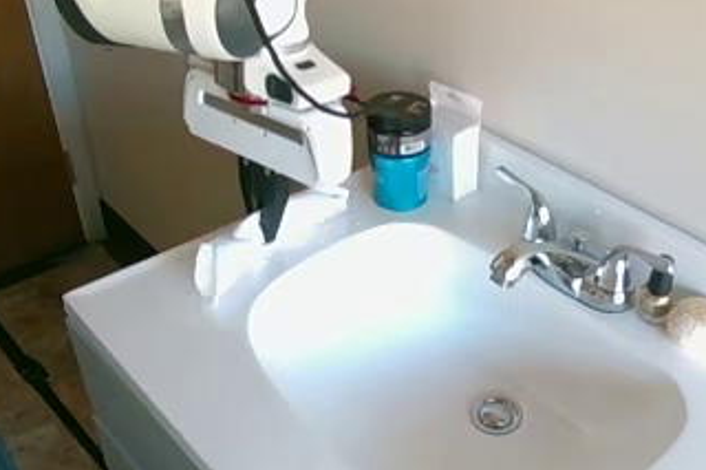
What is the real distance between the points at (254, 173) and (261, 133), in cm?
5.6
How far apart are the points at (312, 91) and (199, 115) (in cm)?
17.3
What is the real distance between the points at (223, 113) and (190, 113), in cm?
5.3
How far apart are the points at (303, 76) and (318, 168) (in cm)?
8.3
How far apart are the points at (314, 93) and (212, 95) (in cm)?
14.7
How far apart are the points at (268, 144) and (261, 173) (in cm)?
4.4
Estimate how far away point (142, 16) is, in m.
0.67
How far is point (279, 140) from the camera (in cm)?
80.8
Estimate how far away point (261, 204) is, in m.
0.87
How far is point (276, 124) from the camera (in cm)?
80.6
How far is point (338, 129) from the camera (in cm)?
78.6
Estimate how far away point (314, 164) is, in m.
0.79
